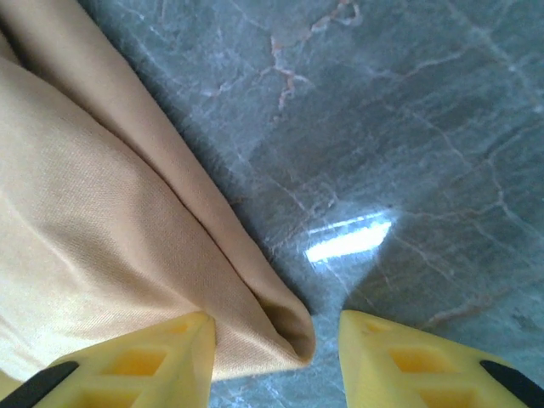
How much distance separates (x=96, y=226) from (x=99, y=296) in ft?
0.08

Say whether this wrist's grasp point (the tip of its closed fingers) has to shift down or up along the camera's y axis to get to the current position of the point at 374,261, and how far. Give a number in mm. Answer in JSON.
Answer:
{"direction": "up", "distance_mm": 21}

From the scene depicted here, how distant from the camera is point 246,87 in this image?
0.07m

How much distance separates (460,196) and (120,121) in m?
0.07

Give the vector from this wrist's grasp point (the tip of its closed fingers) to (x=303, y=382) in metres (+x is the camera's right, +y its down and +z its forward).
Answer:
(0.010, 0.029, 0.024)

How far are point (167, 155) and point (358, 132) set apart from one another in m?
0.04

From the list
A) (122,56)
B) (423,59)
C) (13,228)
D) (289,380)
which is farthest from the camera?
(289,380)

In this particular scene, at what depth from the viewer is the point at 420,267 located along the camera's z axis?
0.07m

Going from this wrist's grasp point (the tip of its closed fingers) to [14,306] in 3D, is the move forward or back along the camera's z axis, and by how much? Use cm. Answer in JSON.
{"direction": "forward", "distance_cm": 2.9}

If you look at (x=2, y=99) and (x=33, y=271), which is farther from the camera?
(x=33, y=271)

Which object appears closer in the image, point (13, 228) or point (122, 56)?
point (122, 56)

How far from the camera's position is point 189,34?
6.5 cm

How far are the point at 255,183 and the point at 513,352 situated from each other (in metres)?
0.07

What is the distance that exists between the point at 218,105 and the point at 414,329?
67 millimetres

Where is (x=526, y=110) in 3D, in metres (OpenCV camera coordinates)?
(0.039, -0.014, 0.052)

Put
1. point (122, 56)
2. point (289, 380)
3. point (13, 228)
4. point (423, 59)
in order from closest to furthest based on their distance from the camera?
point (423, 59), point (122, 56), point (13, 228), point (289, 380)

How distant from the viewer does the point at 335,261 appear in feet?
0.27

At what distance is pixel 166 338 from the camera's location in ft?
0.24

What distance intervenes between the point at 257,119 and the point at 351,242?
35 millimetres

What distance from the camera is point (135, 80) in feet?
0.24

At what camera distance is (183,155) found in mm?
78

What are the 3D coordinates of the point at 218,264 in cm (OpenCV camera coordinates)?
(-1.5, 1.6, 8.5)

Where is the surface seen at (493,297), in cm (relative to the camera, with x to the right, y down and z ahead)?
(4.8, 2.1, 7.2)

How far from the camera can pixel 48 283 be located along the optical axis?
106mm

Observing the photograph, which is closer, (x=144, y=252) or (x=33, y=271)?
(x=144, y=252)

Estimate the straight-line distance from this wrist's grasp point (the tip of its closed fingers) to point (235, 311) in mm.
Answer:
14

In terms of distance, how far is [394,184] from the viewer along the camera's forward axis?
6.6 centimetres
